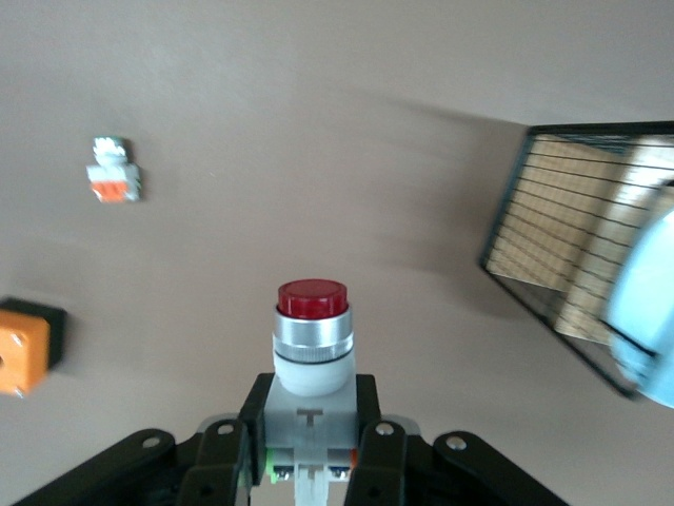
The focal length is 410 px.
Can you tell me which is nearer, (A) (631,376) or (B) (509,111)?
(A) (631,376)

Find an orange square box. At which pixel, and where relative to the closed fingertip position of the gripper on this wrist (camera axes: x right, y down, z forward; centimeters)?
(20, 343), offset (-32.3, 2.7, 25.7)

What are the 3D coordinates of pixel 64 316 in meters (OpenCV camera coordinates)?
(-0.327, 0.070, 0.480)

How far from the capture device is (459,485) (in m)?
0.101

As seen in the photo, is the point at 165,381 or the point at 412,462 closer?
the point at 412,462

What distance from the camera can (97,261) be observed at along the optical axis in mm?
462

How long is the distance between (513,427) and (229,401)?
36.9 cm

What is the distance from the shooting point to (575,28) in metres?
0.393

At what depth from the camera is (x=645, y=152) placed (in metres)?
0.273

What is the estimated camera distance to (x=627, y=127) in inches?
11.01

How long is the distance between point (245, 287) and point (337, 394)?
350 millimetres

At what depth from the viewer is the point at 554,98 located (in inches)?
16.23

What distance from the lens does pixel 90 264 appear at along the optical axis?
0.463 m

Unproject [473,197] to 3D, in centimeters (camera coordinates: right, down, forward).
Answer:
(14.4, -6.5, 44.2)

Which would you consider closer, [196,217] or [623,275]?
[623,275]

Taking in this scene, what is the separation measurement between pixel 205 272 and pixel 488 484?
0.419 metres

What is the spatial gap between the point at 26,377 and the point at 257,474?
44.2 cm

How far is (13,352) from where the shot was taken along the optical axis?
0.425 m
